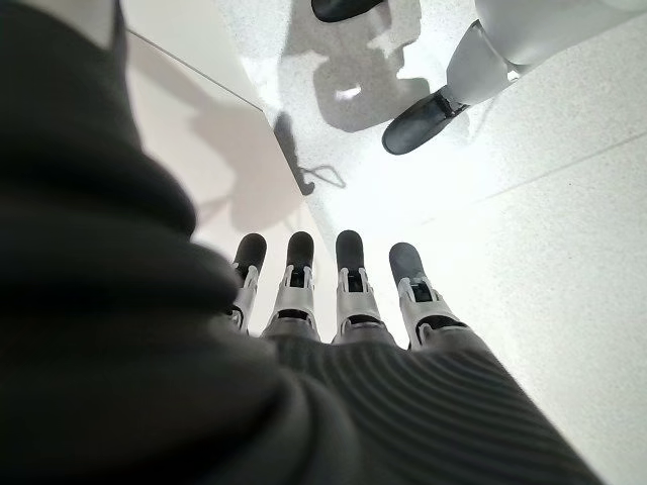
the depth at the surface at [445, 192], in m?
0.529 m or so.
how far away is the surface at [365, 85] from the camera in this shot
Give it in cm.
That's 51.3 cm.
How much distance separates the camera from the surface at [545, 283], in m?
Depth: 0.535 m.
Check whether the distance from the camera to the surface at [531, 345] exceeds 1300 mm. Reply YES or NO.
NO
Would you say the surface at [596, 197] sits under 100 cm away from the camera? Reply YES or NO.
YES
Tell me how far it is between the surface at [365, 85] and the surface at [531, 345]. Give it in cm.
approx 56.6 cm
